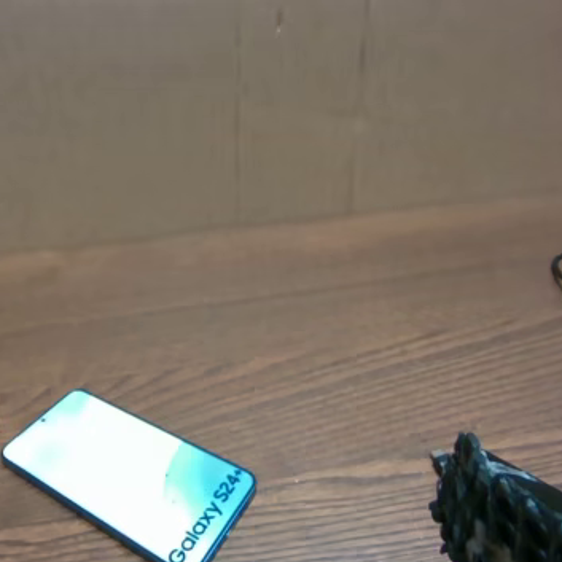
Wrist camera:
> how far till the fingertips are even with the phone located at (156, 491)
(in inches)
6.0
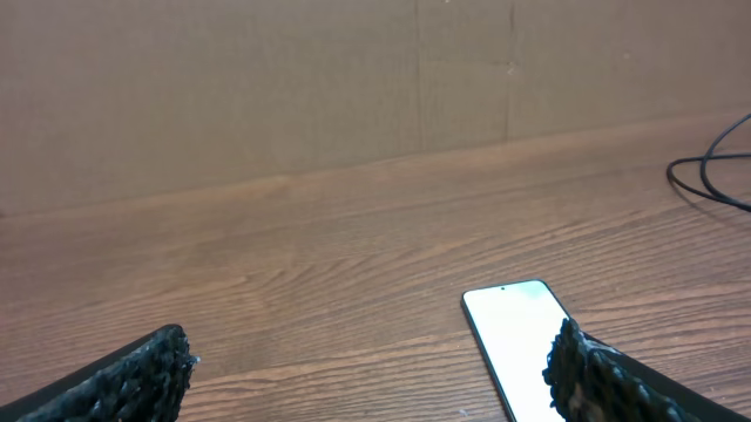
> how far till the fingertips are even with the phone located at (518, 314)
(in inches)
6.6
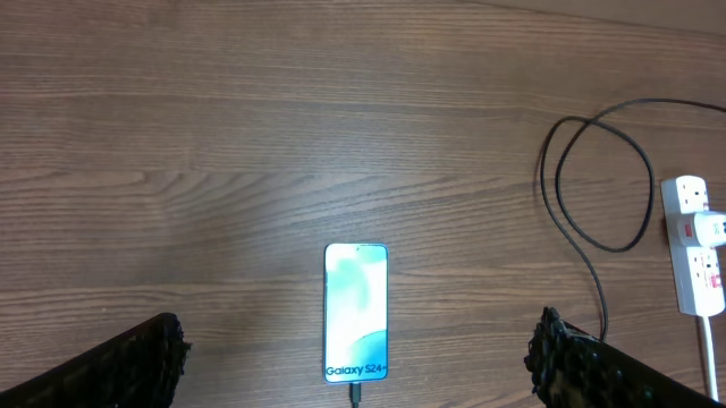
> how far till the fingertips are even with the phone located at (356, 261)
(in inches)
11.6
